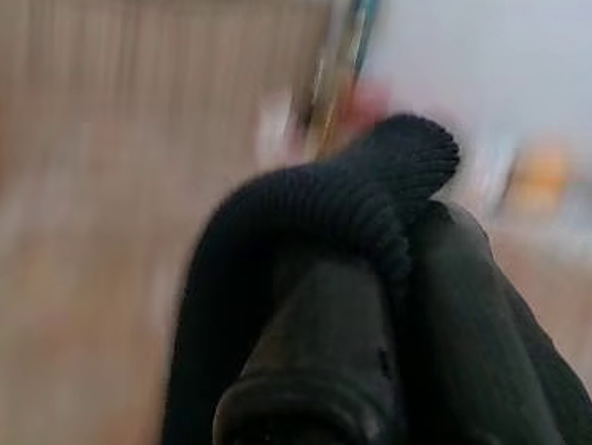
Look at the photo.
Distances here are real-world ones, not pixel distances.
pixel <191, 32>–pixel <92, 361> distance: 647 millimetres.
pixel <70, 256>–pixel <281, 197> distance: 433 millimetres.
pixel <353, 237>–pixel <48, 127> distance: 783 millimetres.
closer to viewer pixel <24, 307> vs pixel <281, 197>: Pixel <281, 197>.
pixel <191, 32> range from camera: 910 millimetres.
